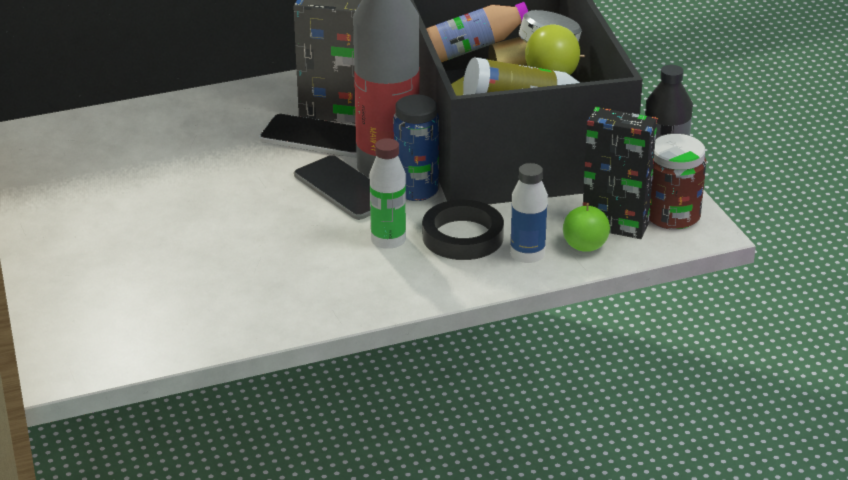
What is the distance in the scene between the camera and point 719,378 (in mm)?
3259

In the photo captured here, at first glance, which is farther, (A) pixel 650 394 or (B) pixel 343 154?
(A) pixel 650 394

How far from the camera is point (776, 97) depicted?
4094 millimetres

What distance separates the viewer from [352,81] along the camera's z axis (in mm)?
2605

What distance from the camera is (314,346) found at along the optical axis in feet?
7.264

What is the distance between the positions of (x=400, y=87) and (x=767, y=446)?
1069 mm

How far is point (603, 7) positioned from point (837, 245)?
1.101 m

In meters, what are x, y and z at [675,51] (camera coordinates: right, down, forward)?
(0.592, -0.443, 4.274)

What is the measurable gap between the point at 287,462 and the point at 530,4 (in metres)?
0.895

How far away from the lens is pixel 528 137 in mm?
2420

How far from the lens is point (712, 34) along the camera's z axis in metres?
4.344

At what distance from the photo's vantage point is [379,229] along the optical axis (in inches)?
93.16

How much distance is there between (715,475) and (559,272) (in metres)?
0.853

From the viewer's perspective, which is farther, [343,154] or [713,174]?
[713,174]

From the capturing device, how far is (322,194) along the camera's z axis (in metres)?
2.479

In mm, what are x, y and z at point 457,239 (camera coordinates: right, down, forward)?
(43, -1, 2355)

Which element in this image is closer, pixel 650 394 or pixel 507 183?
pixel 507 183

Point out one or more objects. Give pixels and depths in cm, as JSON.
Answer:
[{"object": "bottle", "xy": [475, 30], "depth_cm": 262.2}, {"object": "phone", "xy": [338, 185], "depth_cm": 249.2}]
